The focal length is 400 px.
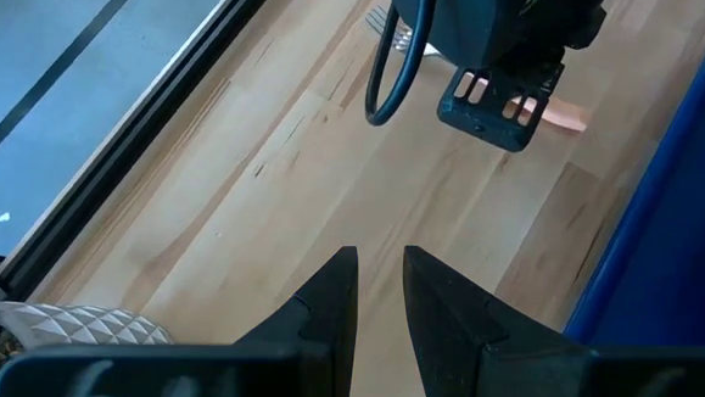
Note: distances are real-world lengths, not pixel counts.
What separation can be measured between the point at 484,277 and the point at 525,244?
40 mm

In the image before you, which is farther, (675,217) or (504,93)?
(675,217)

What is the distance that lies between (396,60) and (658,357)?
0.351 meters

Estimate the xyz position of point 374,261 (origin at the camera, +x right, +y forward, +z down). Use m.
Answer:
(0.017, 0.307, 0.049)

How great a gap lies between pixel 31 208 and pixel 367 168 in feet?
5.068

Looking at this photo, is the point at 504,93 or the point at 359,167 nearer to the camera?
the point at 504,93

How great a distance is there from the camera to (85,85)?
58.67 inches

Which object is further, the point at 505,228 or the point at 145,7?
the point at 145,7

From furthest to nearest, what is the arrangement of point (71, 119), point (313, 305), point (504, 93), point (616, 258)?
point (71, 119), point (616, 258), point (504, 93), point (313, 305)

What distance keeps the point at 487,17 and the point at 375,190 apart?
0.636 feet

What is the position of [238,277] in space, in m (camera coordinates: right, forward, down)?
(-0.092, 0.317, 0.063)

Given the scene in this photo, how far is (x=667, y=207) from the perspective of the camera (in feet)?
0.954

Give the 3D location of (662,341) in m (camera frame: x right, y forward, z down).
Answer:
(0.210, 0.266, 0.097)

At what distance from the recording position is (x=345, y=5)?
383 millimetres

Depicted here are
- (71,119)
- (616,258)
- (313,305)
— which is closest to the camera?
(313,305)

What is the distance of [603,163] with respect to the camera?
30.8 centimetres

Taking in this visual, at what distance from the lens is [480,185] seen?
0.315m

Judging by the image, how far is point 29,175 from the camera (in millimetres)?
1406

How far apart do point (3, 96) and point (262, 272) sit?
1.846 m

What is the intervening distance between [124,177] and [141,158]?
22 mm

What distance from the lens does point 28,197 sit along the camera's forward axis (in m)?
1.379

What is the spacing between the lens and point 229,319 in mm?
308

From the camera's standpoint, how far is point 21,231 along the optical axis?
4.405 feet
